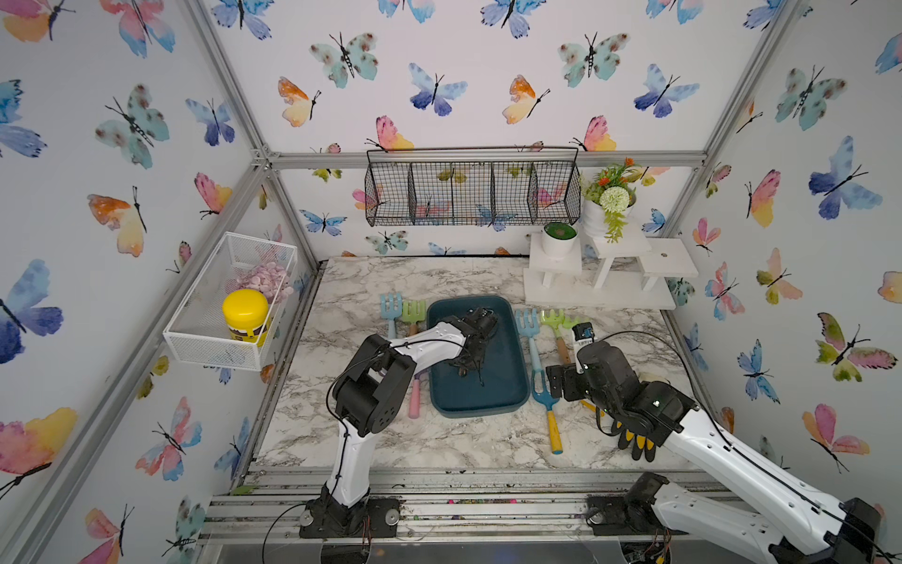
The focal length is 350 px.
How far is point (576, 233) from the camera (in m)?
0.976
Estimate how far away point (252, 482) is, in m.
0.818
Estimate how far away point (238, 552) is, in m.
0.723
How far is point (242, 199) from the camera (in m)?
0.829
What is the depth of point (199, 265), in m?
0.681
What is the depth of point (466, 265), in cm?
124.1
